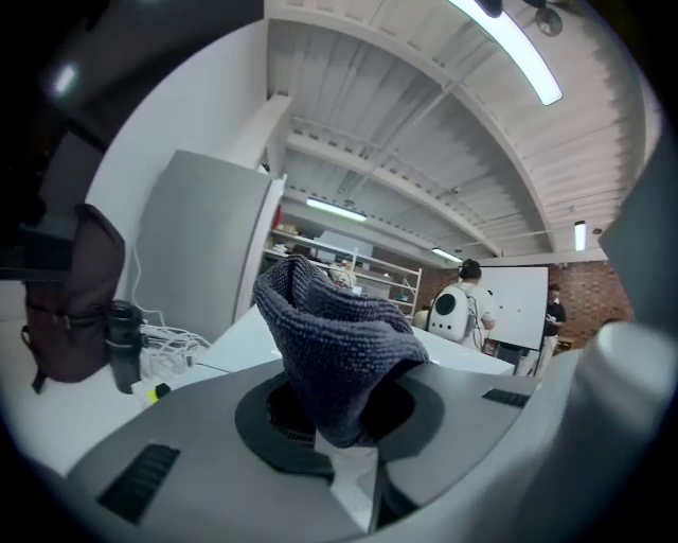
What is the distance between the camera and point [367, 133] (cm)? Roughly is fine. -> 160 cm
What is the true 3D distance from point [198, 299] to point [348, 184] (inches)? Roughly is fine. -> 116 in
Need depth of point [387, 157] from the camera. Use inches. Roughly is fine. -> 76 in
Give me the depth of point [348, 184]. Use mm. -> 2794 mm
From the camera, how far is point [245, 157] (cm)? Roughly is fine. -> 109 cm
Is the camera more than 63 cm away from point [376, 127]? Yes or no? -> yes
